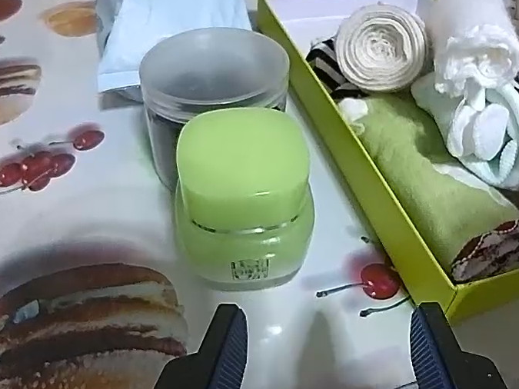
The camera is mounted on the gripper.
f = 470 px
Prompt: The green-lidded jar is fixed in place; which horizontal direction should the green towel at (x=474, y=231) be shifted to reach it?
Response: Left

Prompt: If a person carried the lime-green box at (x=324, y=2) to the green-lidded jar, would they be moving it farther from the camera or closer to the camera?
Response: Closer

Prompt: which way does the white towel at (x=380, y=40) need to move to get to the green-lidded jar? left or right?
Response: Left

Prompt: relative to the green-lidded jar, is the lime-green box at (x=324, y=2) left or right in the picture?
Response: Right

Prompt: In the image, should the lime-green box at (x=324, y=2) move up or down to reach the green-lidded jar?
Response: Down

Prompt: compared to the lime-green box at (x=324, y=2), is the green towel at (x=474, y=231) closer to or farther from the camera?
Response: Closer

